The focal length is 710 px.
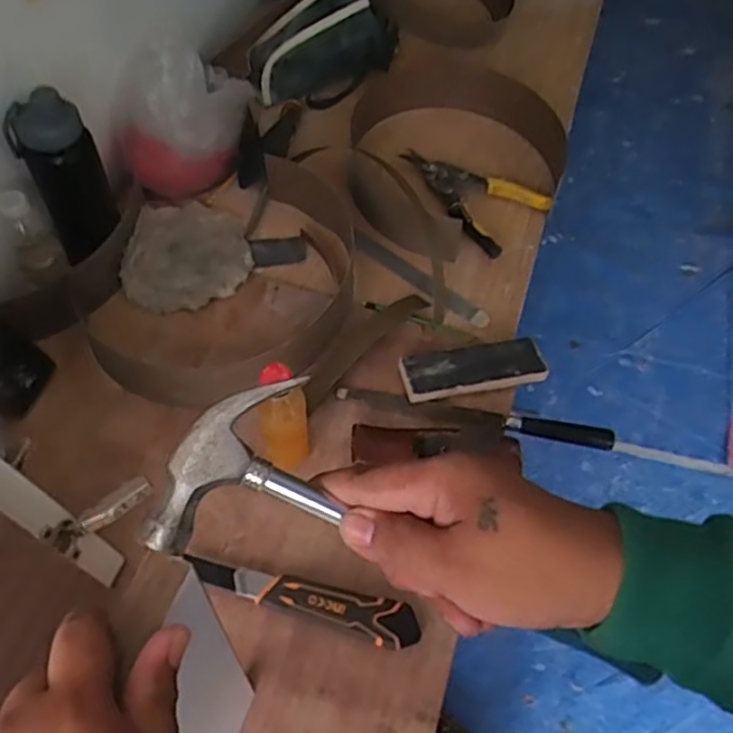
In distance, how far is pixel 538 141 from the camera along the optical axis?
111.7 centimetres

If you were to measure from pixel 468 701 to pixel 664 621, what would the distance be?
3.858 ft

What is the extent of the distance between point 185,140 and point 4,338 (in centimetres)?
33.5

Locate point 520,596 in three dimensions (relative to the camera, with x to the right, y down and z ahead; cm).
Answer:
(6.4, 9.5, 29.3)

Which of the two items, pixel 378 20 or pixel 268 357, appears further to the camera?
pixel 378 20

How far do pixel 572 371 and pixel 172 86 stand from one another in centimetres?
110.1

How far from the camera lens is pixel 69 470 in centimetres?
78.1

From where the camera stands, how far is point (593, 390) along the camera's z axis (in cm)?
160.0

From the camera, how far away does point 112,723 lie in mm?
260

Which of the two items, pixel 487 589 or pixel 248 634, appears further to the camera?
pixel 248 634

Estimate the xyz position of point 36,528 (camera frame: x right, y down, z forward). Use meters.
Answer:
(-0.291, 0.143, 0.623)

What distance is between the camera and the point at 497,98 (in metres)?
1.161

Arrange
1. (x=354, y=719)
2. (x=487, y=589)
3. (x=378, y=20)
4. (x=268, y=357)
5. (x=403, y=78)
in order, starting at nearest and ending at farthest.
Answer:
(x=487, y=589), (x=354, y=719), (x=268, y=357), (x=378, y=20), (x=403, y=78)

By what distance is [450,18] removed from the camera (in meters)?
1.362

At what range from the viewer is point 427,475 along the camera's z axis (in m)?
0.315

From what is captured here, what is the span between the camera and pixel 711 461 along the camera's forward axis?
1.475m

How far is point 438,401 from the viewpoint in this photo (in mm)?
874

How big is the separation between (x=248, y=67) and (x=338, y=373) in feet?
1.990

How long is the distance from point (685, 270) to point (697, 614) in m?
1.727

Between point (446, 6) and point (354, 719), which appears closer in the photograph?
point (354, 719)

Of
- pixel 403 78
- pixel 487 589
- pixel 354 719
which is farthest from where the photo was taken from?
pixel 403 78

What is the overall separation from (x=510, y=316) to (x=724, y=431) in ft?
2.795

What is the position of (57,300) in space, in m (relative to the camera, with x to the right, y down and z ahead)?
(-0.385, -0.083, 0.879)
